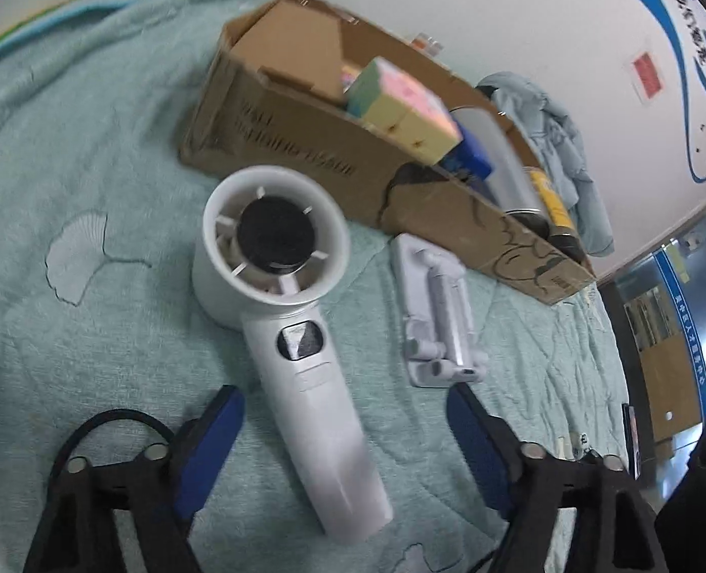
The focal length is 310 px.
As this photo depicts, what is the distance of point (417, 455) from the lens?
0.161 meters

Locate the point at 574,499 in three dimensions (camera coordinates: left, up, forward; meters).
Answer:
(-0.060, -0.056, 0.053)

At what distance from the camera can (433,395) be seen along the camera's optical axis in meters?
0.189

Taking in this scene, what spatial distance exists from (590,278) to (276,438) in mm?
392

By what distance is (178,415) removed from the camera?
4.33 inches

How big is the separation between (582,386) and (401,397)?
1.081ft

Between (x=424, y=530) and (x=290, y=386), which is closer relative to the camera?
(x=290, y=386)

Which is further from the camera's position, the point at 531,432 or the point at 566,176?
the point at 566,176

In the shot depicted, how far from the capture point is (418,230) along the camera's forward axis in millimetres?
237

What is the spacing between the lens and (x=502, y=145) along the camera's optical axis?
267 millimetres

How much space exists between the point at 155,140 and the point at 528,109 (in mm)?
715

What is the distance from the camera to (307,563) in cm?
10.1

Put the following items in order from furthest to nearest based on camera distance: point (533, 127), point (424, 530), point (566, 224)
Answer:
point (533, 127)
point (566, 224)
point (424, 530)

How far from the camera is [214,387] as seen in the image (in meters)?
0.125

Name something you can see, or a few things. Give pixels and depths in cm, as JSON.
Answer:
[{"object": "white folding phone stand", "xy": [438, 310], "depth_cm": 20.7}, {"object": "cardboard box", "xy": [303, 155], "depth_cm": 17.2}, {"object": "white handheld fan", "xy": [293, 306], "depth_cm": 11.4}, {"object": "bundled jacket", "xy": [563, 128], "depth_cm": 56.2}]

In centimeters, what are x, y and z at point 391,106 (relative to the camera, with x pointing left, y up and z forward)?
(-2.2, 9.9, 15.0)

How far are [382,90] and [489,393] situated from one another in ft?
0.738

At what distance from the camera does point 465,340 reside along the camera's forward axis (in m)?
0.199
